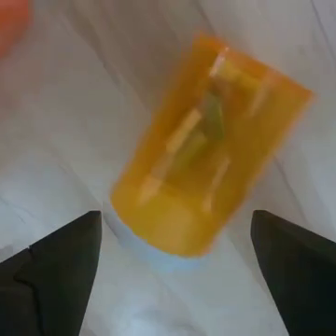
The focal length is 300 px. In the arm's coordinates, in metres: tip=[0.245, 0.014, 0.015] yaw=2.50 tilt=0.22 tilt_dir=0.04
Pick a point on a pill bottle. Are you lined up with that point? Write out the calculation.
Pill bottle: pixel (208, 140)
Going straight down, the gripper lands at: (182, 193)
Error right in the image ~ 0.009 m
Error up in the image ~ 0.023 m
Image right, in the arm's axes = (cos(yaw), sin(yaw)) = (cos(2.50), sin(2.50)) = (-0.801, 0.598)
Image up, in the arm's axes = (-sin(yaw), cos(yaw)) = (-0.598, -0.801)
Move = error right * image right + error up * image up = 0.009 * (-0.801, 0.598) + 0.023 * (-0.598, -0.801) = (-0.021, -0.013) m
Target = tip + move = (0.245, 0.014) + (-0.021, -0.013) = (0.224, 0.001) m
Length of the move = sqrt((-0.021)**2 + (-0.013)**2) = 0.025 m
Lined up (within 0.02 m)? 0.025 >= 0.02, so no
